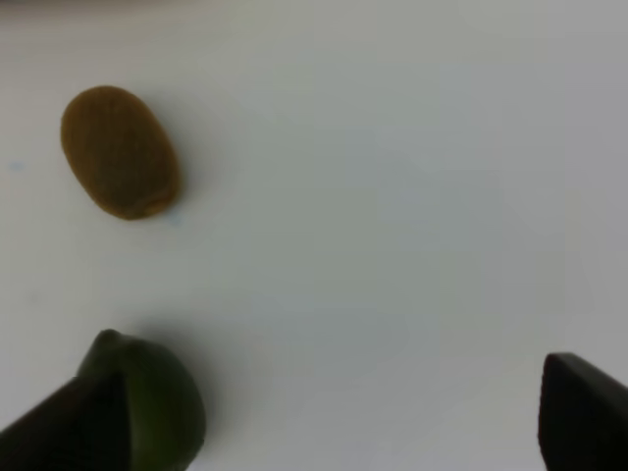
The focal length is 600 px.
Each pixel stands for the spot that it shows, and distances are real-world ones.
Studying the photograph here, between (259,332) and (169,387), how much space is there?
0.222 feet

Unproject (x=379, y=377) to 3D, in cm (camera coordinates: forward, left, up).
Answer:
(33.4, -3.5, -7.9)

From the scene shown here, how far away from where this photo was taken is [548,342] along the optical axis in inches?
13.55

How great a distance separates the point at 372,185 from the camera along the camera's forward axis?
1.170ft

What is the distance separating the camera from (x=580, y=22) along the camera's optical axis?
386mm

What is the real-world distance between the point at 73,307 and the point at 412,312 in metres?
0.191

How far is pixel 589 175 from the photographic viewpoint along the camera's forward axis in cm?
36.0

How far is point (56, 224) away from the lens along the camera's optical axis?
0.350 metres

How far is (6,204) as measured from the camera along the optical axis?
0.352 m

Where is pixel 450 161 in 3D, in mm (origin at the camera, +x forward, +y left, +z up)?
(361, -81, 45)

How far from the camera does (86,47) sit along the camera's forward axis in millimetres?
378

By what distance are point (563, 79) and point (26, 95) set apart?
33.1 centimetres

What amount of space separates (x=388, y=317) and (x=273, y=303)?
0.066m

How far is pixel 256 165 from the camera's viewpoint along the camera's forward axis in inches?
14.14
